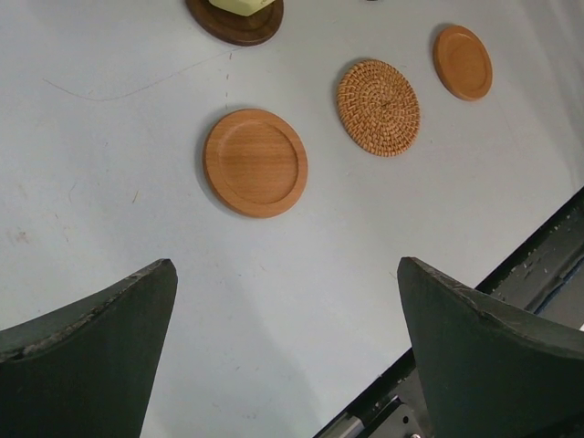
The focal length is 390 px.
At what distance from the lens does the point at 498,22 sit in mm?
501

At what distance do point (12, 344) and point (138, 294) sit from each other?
0.140 feet

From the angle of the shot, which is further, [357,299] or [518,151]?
[518,151]

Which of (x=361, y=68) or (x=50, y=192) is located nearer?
(x=50, y=192)

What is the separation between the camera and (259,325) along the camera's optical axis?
0.305m

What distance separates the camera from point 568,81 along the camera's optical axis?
1.829 feet

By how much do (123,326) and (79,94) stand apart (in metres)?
0.229

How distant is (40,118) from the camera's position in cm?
25.8

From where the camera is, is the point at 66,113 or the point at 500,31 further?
the point at 500,31

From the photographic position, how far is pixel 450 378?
10.3cm

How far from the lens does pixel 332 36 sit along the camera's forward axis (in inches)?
14.86

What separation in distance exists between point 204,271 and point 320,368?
0.413 feet

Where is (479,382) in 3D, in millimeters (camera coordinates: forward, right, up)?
(87, 42, -37)

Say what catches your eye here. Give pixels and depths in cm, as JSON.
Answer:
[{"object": "black base rail", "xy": [557, 247], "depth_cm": 48.3}, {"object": "dark brown coaster", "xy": [234, 26], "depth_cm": 32.5}]

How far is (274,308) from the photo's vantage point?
31.3cm

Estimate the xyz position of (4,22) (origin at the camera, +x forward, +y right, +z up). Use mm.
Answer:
(257, -191, 130)

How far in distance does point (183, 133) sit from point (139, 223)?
0.251 feet

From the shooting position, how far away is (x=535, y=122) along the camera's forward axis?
0.506 meters
